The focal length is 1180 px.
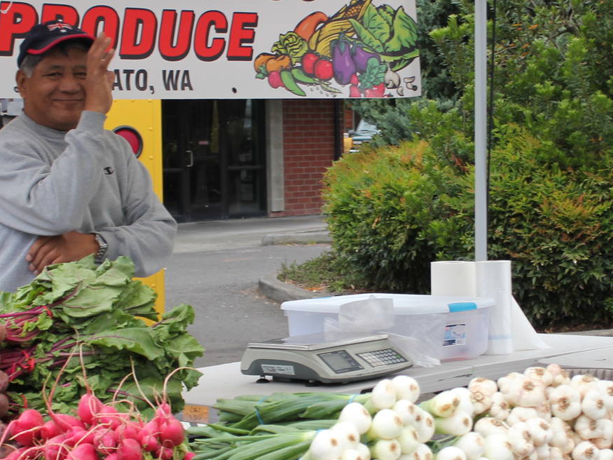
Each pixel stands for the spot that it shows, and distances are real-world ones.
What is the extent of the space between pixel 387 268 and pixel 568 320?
229 cm

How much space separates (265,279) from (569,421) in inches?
419

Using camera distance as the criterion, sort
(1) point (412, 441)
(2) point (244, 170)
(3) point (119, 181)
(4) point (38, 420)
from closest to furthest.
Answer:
(1) point (412, 441) < (4) point (38, 420) < (3) point (119, 181) < (2) point (244, 170)

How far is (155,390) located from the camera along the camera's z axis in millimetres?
3394

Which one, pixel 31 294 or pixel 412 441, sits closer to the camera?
pixel 412 441

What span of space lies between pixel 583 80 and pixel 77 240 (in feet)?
21.0

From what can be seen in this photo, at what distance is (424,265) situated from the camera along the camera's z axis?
11.2 meters

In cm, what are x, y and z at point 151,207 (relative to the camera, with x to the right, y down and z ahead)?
(-59, -8, 451)

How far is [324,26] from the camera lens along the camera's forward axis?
5.42 m

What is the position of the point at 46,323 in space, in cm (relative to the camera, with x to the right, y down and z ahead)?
(-75, 27, 344)

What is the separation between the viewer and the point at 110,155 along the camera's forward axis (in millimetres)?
4249

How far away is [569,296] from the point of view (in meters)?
9.24

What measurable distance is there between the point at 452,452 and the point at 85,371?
1.38m

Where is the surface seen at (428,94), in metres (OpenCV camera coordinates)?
(1.69, -1.88, 16.48)

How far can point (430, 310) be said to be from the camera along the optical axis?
14.8ft

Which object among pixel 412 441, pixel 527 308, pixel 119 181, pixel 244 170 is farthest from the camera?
pixel 244 170

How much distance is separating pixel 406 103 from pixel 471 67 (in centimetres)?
535

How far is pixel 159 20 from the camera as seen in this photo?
16.5 feet

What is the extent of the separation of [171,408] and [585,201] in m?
6.35

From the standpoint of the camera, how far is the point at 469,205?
9774 mm

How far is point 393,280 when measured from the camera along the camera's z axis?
1140 centimetres

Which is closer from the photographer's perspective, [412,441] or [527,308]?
[412,441]

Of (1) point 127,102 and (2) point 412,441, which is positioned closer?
(2) point 412,441
